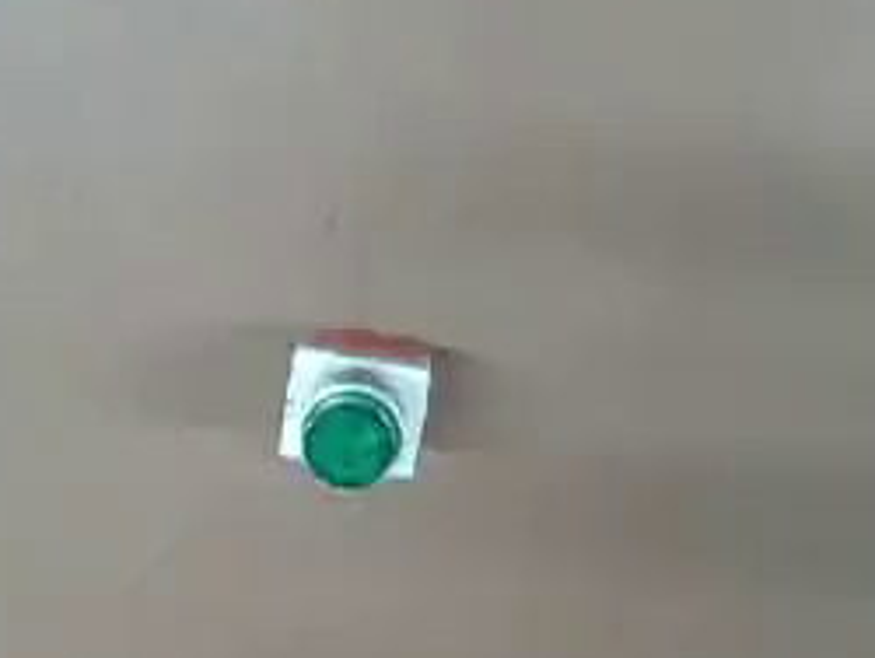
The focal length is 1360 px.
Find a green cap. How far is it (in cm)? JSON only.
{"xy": [355, 432], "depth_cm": 33.3}
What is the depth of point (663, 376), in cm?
40.5
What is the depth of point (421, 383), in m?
0.36
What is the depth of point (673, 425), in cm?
40.9
